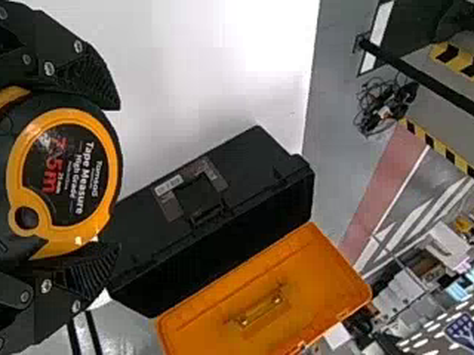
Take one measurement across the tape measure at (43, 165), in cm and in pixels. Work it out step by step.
Actual size ≈ 6.9 cm
Endpoints: (36, 94), (52, 256)
Apparent size = √((52 - 36)² + (256 - 94)²) = 163 px
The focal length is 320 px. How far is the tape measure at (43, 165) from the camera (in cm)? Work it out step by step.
Depth = focal length × actual size / apparent size = 320 × 6.9 / 163 = 13.5 cm
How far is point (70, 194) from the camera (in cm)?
14.4
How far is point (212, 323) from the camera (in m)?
0.604
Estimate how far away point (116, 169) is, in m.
0.165
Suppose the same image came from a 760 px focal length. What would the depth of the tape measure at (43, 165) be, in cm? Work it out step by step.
Depth = focal length × actual size / apparent size = 760 × 6.9 / 163 = 32.2 cm
